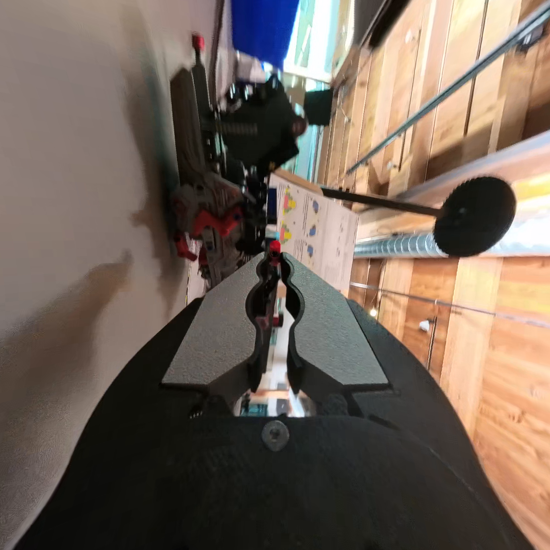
Could you tell me how far apart the surface at x=474, y=262 and the surface at x=391, y=155 really are (cm)? Best guess: 303 centimetres.
Given the surface at x=474, y=262 and the surface at x=405, y=31, return the one closer to the camera. That would be the surface at x=474, y=262.
Where along the depth axis is the surface at x=441, y=88, counting from the camera (cm)? The surface at x=441, y=88 sits about 342 centimetres away.
Say the depth of the surface at x=471, y=242. Report lengths in cm. Maybe 113 centimetres.
